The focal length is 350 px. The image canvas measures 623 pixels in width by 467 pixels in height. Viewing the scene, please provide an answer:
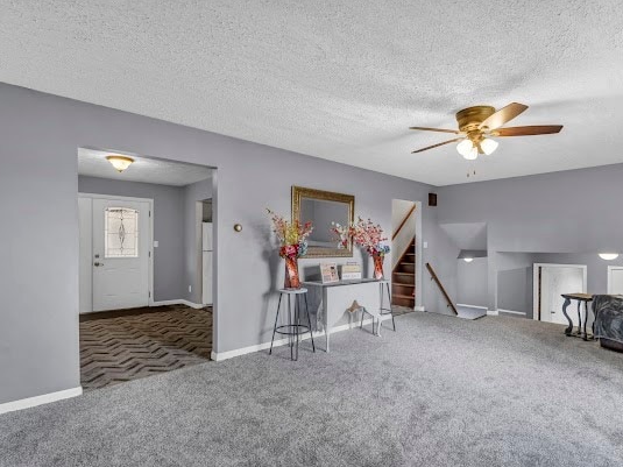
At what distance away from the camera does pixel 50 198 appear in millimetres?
2763

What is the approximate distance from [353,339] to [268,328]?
110cm

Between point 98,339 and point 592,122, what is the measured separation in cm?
576

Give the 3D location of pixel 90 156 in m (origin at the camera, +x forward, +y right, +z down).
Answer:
(4.67, -2.80, -0.97)

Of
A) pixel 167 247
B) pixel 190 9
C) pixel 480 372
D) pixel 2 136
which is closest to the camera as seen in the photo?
pixel 190 9

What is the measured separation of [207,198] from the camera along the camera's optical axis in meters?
6.28

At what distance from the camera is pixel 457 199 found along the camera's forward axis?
6.27m

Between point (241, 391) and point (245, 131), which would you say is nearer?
point (241, 391)

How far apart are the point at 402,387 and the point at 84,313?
17.7 feet

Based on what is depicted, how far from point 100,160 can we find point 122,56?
3138 millimetres

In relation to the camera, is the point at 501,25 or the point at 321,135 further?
the point at 321,135

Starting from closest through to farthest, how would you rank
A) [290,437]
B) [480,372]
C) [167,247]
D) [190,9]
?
[190,9]
[290,437]
[480,372]
[167,247]

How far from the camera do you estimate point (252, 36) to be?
76.9 inches

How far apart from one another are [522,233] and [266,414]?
16.3 feet

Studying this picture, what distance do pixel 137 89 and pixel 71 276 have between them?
60.0 inches

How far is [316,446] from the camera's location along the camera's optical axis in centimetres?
204

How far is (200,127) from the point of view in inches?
137

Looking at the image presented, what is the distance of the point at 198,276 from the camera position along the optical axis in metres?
6.47

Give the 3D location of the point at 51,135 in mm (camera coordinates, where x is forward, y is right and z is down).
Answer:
(2793, -1955, -732)

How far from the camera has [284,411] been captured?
248 centimetres

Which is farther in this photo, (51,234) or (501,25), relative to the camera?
(51,234)

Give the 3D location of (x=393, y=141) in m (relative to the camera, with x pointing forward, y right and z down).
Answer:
(3.78, 0.88, -0.98)

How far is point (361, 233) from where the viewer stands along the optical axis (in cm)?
484
